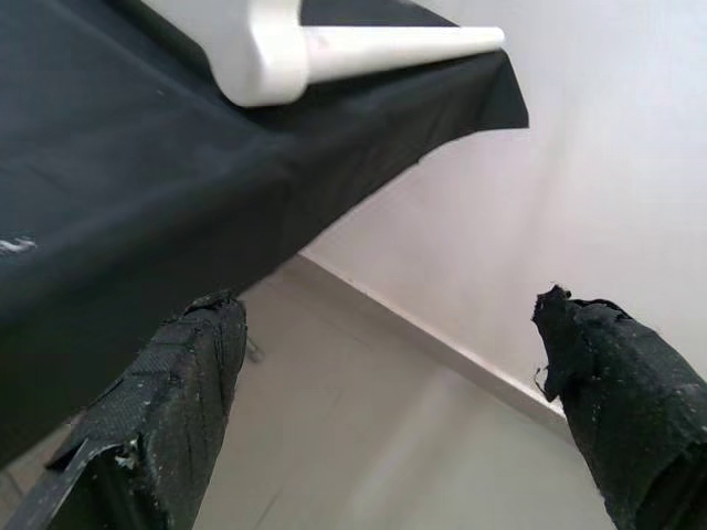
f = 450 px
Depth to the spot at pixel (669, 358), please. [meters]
0.072 m

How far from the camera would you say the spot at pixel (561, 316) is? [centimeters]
9.3 cm

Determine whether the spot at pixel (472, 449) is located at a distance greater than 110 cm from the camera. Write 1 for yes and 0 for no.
0

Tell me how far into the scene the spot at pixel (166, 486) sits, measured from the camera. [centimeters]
6.5 cm

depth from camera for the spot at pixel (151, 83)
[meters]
0.225 m

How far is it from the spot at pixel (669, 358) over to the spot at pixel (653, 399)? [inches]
0.4 in

